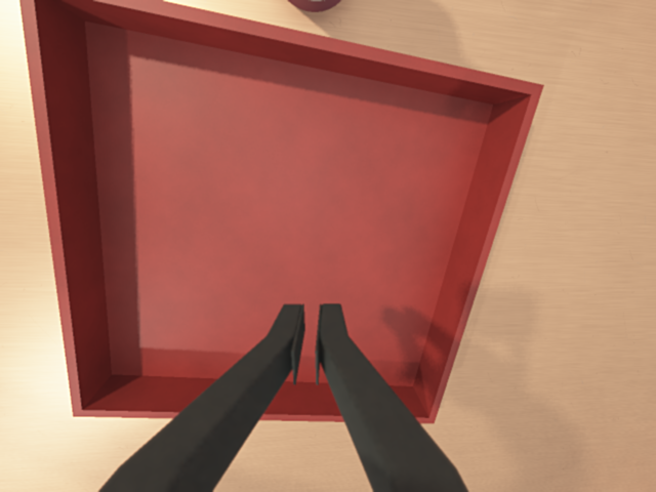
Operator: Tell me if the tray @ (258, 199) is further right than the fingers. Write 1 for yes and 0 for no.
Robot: 0
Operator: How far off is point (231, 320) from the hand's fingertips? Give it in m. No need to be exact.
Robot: 0.15 meters
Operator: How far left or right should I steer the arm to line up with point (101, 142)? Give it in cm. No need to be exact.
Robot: left by 15 centimeters
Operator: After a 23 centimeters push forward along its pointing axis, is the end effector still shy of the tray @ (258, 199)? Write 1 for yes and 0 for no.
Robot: 0
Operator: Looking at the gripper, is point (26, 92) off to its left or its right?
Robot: left
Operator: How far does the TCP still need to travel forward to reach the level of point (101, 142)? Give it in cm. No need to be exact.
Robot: 9 centimeters
